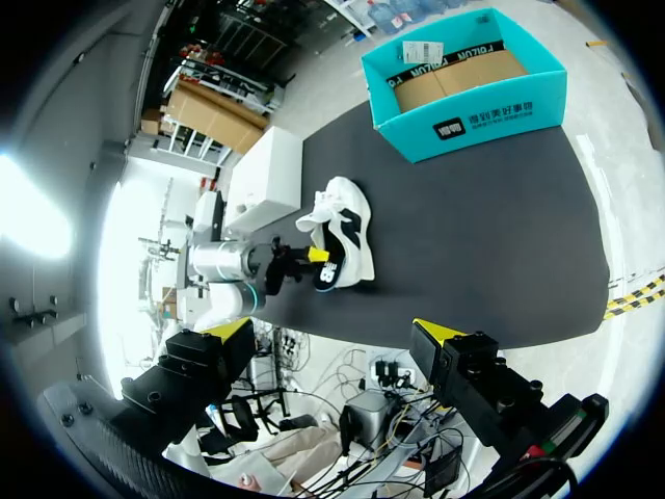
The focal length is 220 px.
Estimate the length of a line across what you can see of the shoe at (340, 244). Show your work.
Real size ≈ 23.6 cm
Opposite edges: (326, 190), (351, 285)
Size in pixels = √((351 − 326)² + (285 − 190)²) = 98 px
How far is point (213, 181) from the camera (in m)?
4.896
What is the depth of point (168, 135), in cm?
379.6
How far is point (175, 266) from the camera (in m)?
3.643
